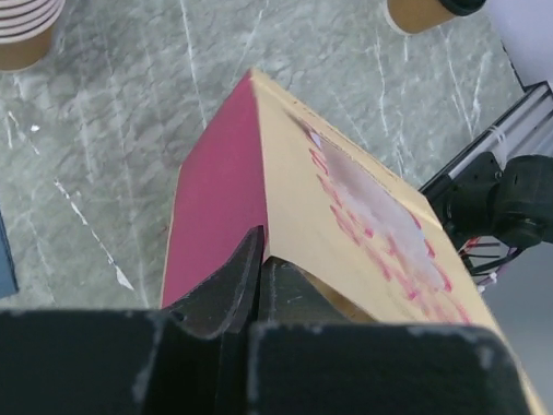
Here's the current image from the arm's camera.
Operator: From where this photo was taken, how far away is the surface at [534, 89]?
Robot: 64.2 cm
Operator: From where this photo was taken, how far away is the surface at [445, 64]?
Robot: 55.1 cm
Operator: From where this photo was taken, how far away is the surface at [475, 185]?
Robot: 49.5 cm
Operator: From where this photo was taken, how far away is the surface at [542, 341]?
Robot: 59.2 cm
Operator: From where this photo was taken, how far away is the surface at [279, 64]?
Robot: 44.1 cm
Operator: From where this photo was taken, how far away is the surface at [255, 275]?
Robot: 10.3 cm
